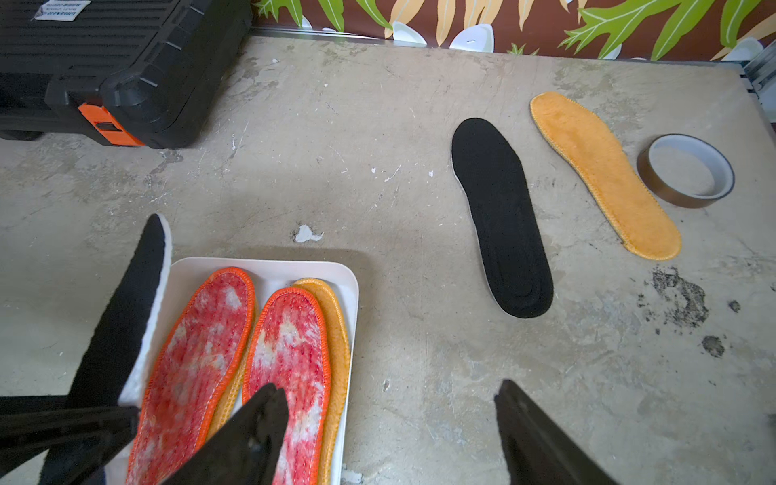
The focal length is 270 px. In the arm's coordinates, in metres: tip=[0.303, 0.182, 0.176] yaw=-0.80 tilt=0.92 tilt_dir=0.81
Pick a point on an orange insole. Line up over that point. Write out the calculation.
Orange insole: at (287, 351)
Going straight down, the gripper lands at: (395, 391)
Offset right in the picture ~ -0.095 m
Offset up in the picture ~ 0.028 m
Picture right, in the arm's axes = (cos(yaw), sin(yaw)) = (cos(-0.80), sin(-0.80)) = (0.697, -0.717)
Picture up, in the arm's axes = (-sin(yaw), cos(yaw)) = (0.717, 0.697)
Move = offset right * picture right + offset up * picture up = -0.095 * (0.697, -0.717) + 0.028 * (0.717, 0.697) = (-0.046, 0.088) m
New position = tip + move = (0.303, 0.182) + (-0.046, 0.088) = (0.257, 0.270) m
Distance to move = sqrt((-0.046)**2 + 0.088**2) = 0.099 m
Lined up to begin with (within 0.02 m)? 0.099 >= 0.02, so no
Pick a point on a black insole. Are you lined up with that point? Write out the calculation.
Black insole: at (486, 162)
Going straight down, the gripper lands at: (395, 391)
Offset right in the picture ~ 0.110 m
Offset up in the picture ~ 0.230 m
Picture right, in the arm's axes = (cos(yaw), sin(yaw)) = (cos(-0.80), sin(-0.80)) = (0.697, -0.717)
Picture up, in the arm's axes = (-sin(yaw), cos(yaw)) = (0.717, 0.697)
Move = offset right * picture right + offset up * picture up = 0.110 * (0.697, -0.717) + 0.230 * (0.717, 0.697) = (0.242, 0.081) m
New position = tip + move = (0.303, 0.182) + (0.242, 0.081) = (0.545, 0.263) m
Distance to move = sqrt(0.242**2 + 0.081**2) = 0.255 m
Lined up (within 0.02 m)? 0.255 >= 0.02, so no
